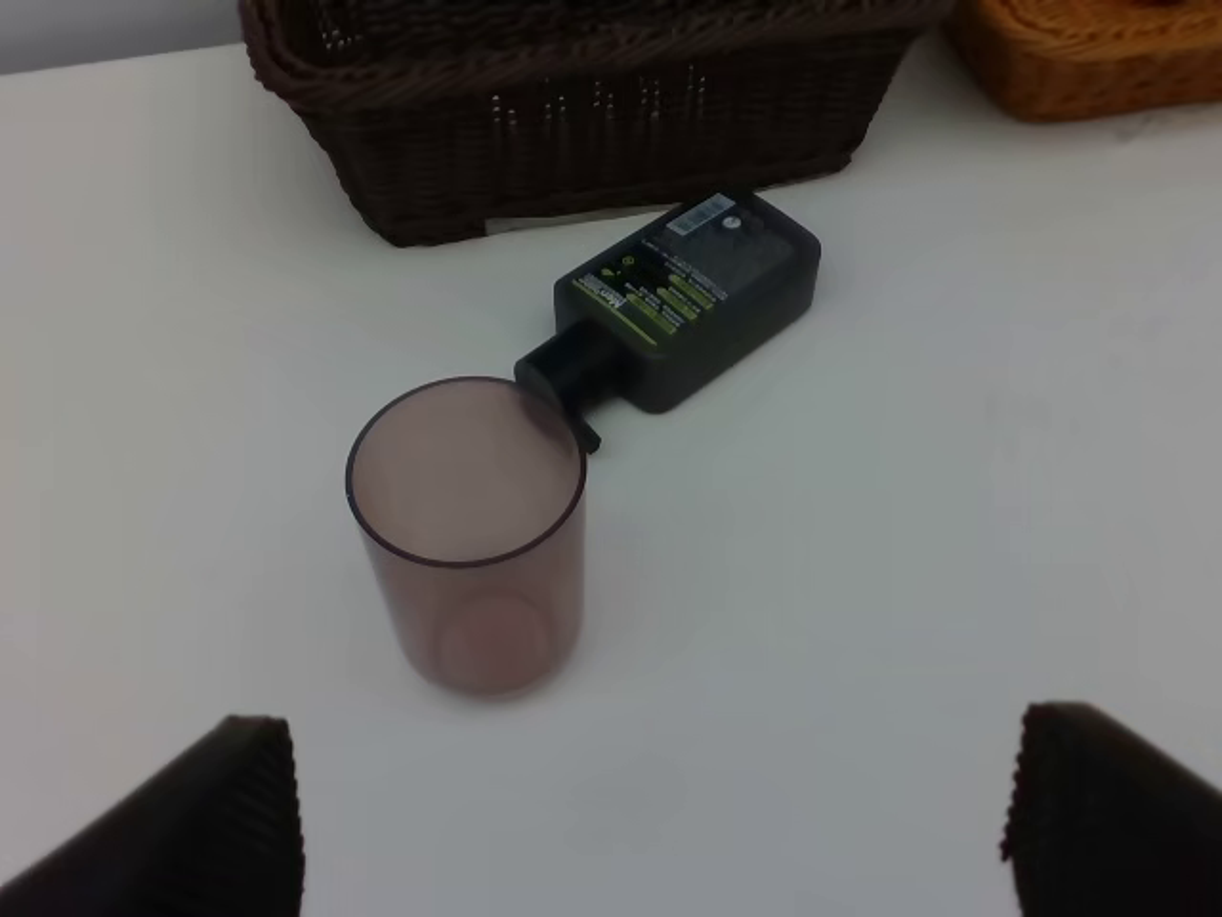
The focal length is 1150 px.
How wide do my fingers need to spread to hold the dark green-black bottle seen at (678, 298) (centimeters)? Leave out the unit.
6.8
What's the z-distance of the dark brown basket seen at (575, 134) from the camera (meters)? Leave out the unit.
0.496
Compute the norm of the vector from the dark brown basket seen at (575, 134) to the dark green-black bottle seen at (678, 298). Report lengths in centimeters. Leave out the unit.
9.5
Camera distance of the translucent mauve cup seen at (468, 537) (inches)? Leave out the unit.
15.4
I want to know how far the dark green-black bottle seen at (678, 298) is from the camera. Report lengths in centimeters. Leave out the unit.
45.7
